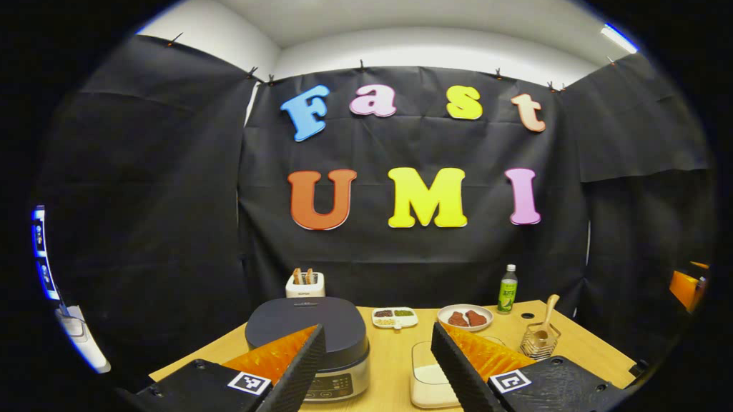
Find the distance between pixel (507, 78) and the camera. (in inches) Format: JSON Answer: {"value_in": 36.1}
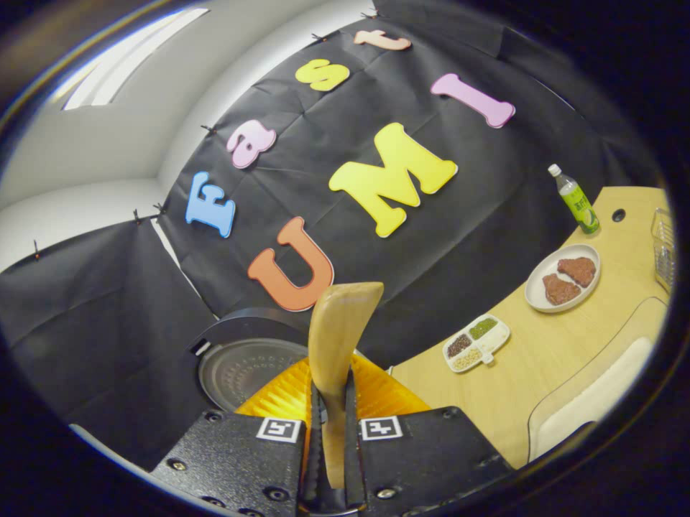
Find the distance between pixel (412, 233) and the camera. (in inches) Format: JSON Answer: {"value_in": 27.1}
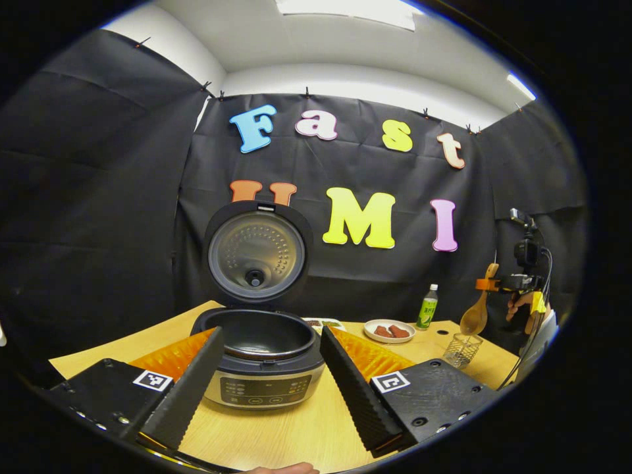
Find the distance between pixel (273, 374) and the camera. (in inches) Format: JSON Answer: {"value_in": 8.0}
